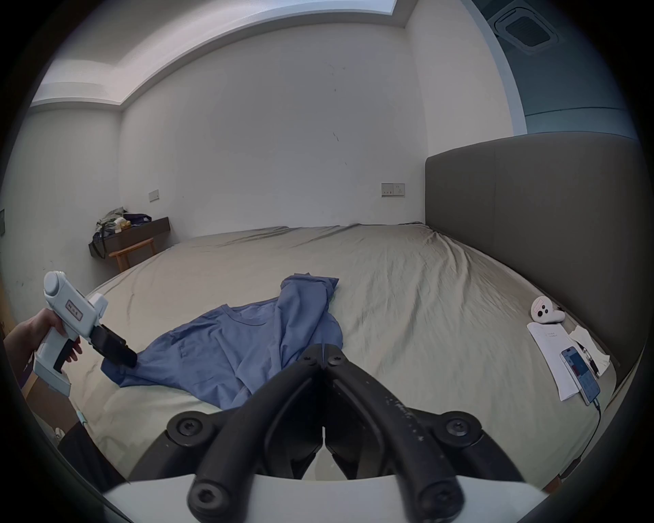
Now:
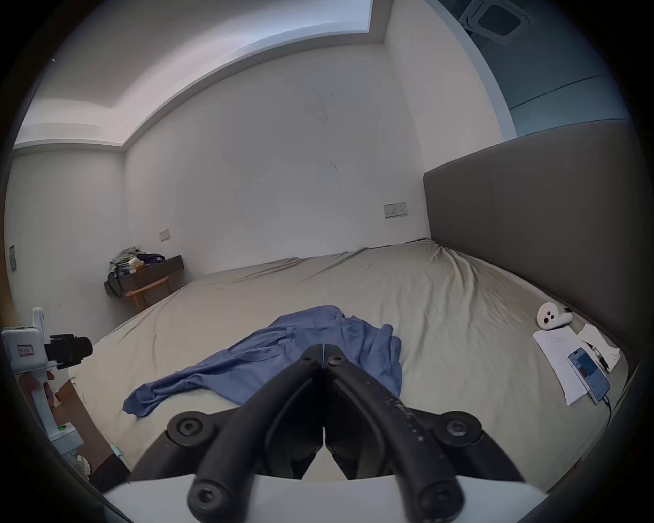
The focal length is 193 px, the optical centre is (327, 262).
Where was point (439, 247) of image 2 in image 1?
[433, 232]
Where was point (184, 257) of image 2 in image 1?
[171, 219]
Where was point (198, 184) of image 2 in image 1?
[193, 145]
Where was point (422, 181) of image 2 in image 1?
[423, 165]
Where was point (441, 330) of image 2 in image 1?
[434, 307]
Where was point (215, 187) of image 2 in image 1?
[210, 148]
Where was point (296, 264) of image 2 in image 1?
[285, 232]
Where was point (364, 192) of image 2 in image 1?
[363, 168]
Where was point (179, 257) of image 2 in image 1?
[166, 219]
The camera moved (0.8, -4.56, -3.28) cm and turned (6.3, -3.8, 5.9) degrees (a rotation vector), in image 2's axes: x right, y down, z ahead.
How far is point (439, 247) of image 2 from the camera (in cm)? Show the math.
Match in image 1: (433, 232)
Lens distortion: too large to triangulate
Depth ≈ 109.8 cm
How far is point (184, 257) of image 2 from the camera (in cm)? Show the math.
Match in image 1: (171, 219)
Lens distortion: too large to triangulate
Depth ≈ 160.8 cm
